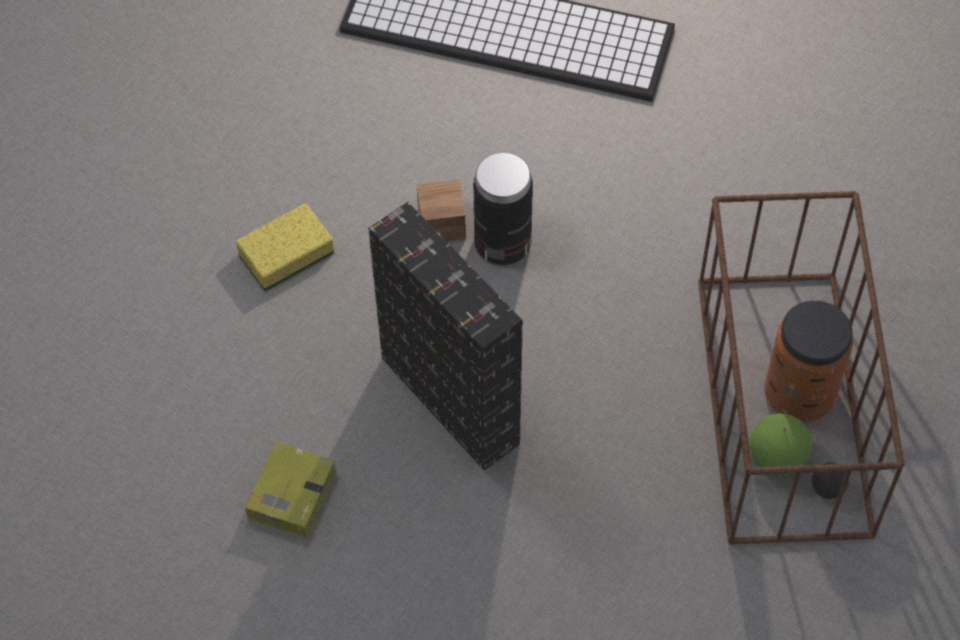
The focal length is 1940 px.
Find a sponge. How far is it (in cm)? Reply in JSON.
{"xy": [285, 247], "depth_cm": 241.2}
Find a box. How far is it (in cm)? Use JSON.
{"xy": [290, 489], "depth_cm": 224.7}
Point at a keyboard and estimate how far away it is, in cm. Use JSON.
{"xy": [526, 38], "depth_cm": 260.1}
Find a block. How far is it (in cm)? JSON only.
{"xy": [443, 208], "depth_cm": 241.5}
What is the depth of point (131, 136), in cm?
254.3
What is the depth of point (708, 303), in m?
2.360
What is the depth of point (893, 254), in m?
2.440
